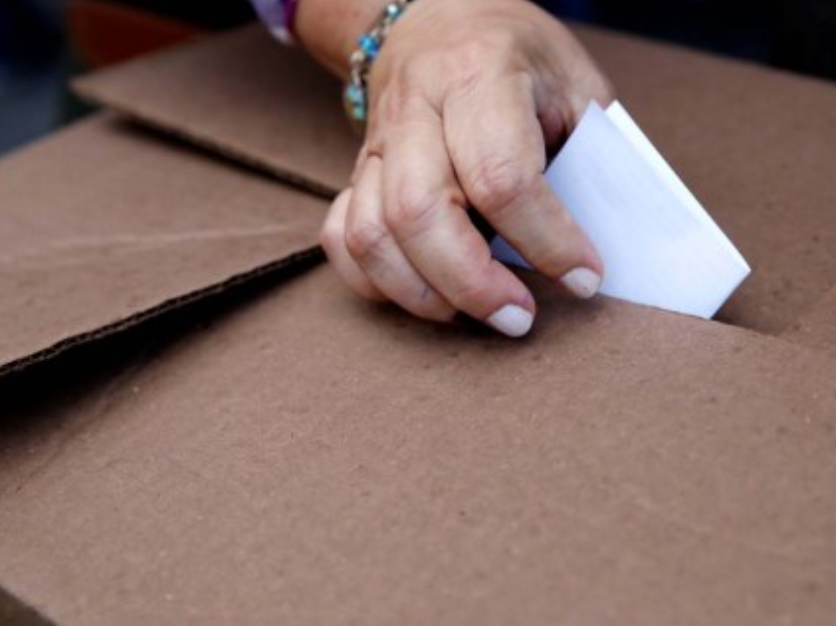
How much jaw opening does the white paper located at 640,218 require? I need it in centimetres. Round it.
6
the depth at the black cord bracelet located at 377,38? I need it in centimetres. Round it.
60
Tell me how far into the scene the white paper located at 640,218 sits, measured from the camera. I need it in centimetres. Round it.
53
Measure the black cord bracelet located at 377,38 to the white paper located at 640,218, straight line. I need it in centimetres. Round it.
12
